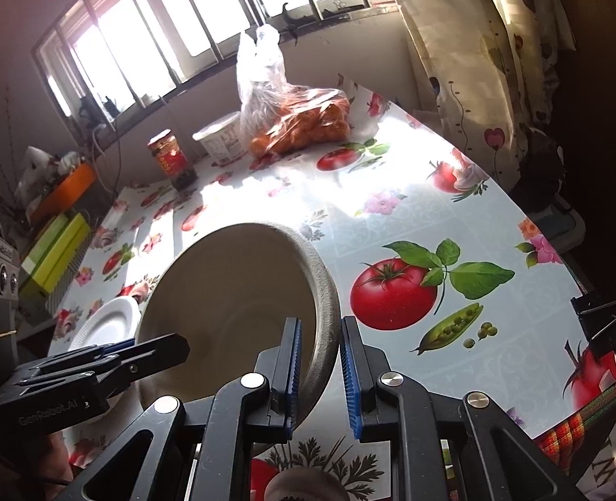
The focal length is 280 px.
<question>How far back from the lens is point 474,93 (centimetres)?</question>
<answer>38.4 cm</answer>
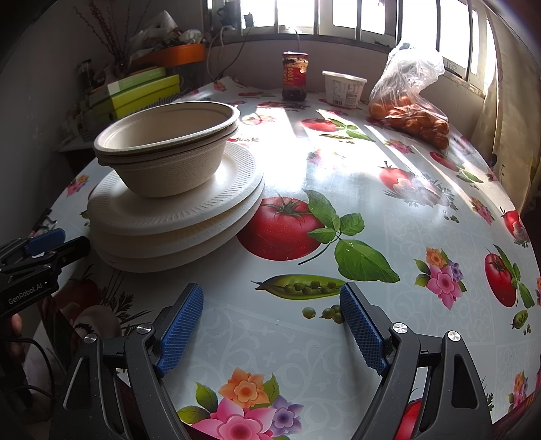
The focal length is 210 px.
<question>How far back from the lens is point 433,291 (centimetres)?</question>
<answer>11.5 cm</answer>
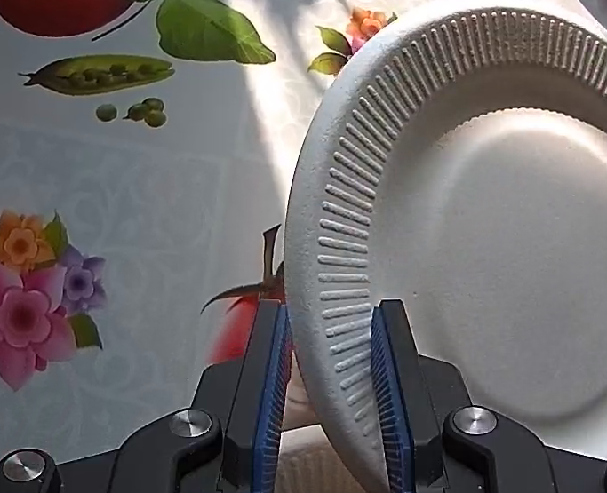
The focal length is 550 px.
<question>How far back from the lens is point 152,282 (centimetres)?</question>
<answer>17.4 cm</answer>
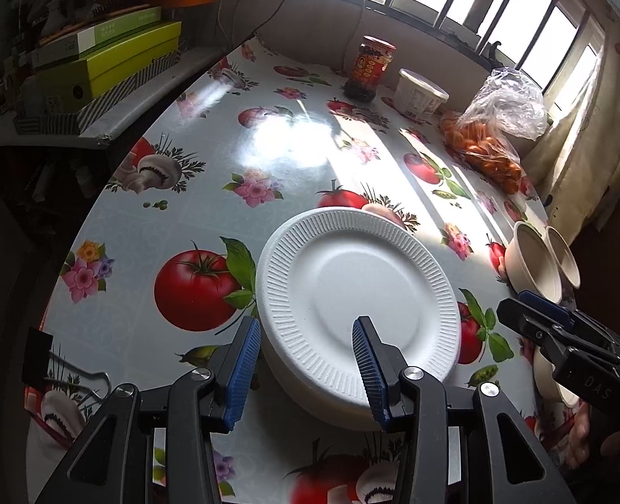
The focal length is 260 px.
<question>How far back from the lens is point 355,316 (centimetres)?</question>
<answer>19.3 cm</answer>
